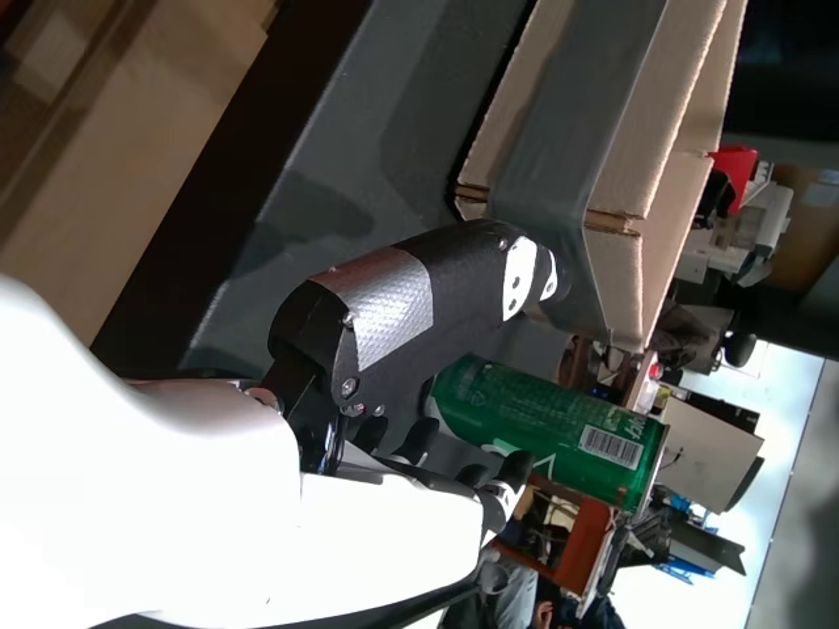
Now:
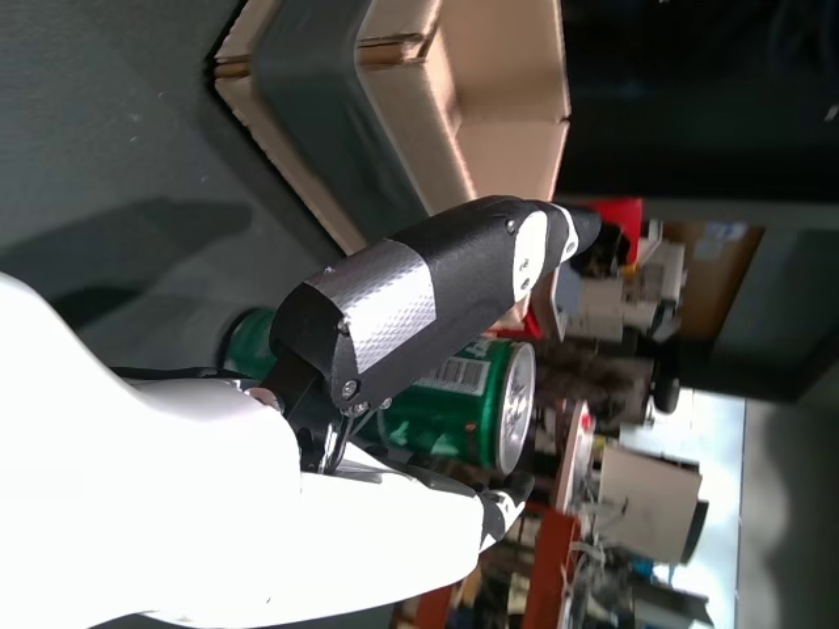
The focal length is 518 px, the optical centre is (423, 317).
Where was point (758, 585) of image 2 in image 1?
[795, 535]
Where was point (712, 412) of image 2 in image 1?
[785, 365]
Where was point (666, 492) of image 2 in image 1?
[724, 448]
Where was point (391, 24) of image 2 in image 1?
[617, 199]
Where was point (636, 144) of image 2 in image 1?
[763, 74]
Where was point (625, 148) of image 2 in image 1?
[749, 78]
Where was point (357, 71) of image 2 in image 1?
[582, 228]
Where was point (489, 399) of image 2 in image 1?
[639, 472]
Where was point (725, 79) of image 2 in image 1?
out of view
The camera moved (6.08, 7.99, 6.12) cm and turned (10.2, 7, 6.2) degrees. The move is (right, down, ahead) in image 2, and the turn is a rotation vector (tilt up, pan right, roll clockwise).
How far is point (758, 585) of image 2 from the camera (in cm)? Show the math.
Match in image 1: (795, 535)
Lens distortion: small
With the camera's turn undone = (795, 535) rotated by (-10.2, -7, -6.2) degrees = (758, 589)
Parallax in y = 589 - 585 = 4 px, too small to triangulate
Estimated depth: about 428.3 cm
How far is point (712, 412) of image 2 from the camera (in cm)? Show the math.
Match in image 1: (785, 365)
Lens distortion: small
With the camera's turn undone = (785, 365) rotated by (-10.2, -7, -6.2) degrees = (713, 419)
Parallax in y = 419 - 412 = 7 px, too small to triangulate
Estimated depth: about 525.3 cm
